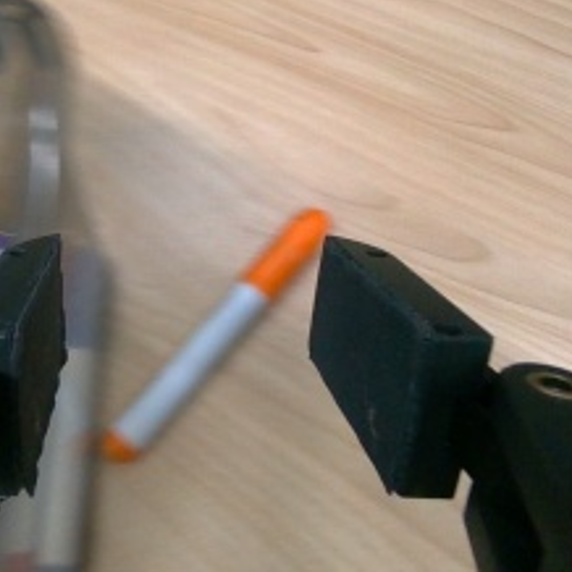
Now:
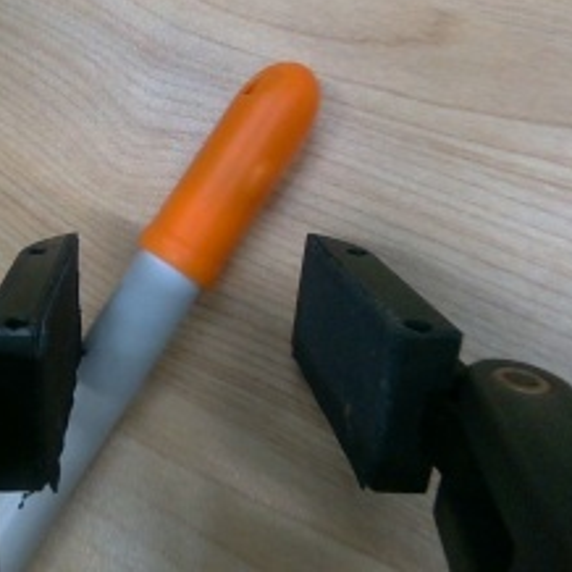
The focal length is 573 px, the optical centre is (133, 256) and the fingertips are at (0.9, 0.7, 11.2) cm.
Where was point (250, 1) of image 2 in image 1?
[301, 175]
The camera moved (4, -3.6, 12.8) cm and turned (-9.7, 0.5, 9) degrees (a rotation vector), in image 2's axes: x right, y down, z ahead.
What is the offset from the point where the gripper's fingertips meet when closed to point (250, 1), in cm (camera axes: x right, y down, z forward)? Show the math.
Same point in image 1: (301, 175)
Lens distortion: small
Corrected for the turn = (301, 175) rotated by (9.7, -0.5, -9) degrees = (280, 47)
Parallax in y = 47 - 1 = 46 px
Pixels from centre = 47 - 256 = -209 px
Depth = (focal length × move down - pixels from centre × move ahead) / parallax = (573 × (-3.6) - (-209) × 12.8) / 46 = (-2062.8 - (-2675.2)) / 46 = 612.4 / 46 = 13.3 cm
Right of the camera = (x - centre x) × depth / focal length = (250 - 133) × 13.3 / 573 = 2.7 cm
Down from the camera = (y - centre y) × depth / focal length = (1 - 256) × 13.3 / 573 = -5.9 cm
From the fingertips = (right, down, depth) - fingertips = (2.7, -5.9, 13.3) - (0.9, 0.7, 11.2) = (1.8, -6.6, 2.1) cm
Between the fingers? no
